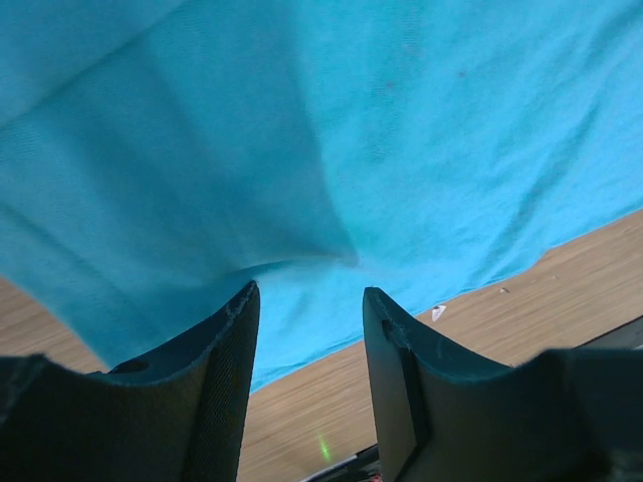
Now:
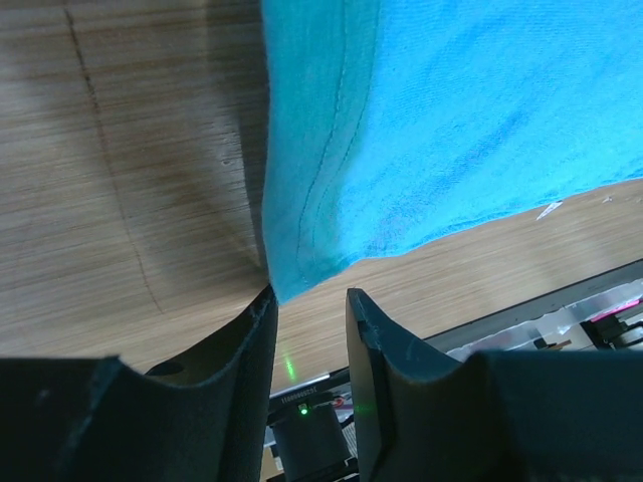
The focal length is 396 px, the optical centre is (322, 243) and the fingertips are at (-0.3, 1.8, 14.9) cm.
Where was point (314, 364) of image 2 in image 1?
[347, 440]
